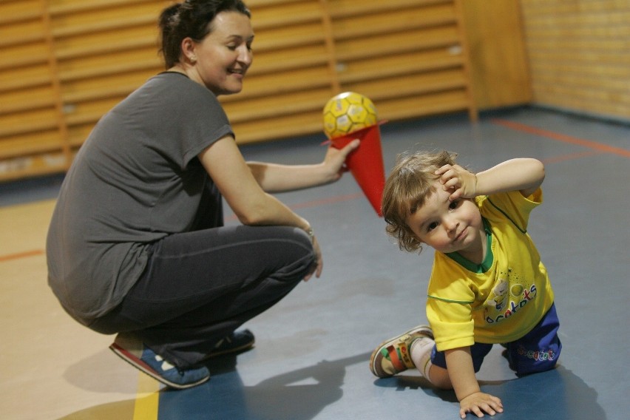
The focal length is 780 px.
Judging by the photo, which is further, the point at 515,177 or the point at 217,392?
the point at 217,392

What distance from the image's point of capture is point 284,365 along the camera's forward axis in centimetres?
254

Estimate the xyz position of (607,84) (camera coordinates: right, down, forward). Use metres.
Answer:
(2.23, -0.96, 5.97)

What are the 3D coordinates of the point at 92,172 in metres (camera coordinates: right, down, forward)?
(-0.66, -0.11, 2.33)

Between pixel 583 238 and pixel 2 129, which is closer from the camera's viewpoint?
pixel 583 238

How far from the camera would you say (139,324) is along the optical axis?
93.4 inches

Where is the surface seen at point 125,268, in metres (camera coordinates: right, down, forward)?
(-0.55, 0.17, 2.28)

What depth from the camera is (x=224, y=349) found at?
8.87 feet

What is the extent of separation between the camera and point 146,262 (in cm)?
230

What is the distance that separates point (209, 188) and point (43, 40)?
5374 millimetres

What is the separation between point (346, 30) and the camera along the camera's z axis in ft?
24.3

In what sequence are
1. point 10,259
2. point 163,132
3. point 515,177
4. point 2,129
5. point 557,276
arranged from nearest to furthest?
point 515,177 < point 163,132 < point 557,276 < point 10,259 < point 2,129

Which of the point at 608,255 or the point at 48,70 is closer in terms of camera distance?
the point at 608,255

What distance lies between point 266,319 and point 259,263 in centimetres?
67

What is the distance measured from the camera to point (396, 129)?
7.45m

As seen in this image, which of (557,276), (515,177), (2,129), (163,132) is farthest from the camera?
(2,129)

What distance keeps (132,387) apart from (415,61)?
18.4 feet

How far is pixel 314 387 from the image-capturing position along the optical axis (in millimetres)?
2330

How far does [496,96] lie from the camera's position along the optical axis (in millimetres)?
7613

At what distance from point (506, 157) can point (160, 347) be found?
3.49m

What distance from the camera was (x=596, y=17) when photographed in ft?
19.6

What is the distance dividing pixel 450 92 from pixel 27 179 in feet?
13.5

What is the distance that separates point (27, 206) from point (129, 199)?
4.29 metres
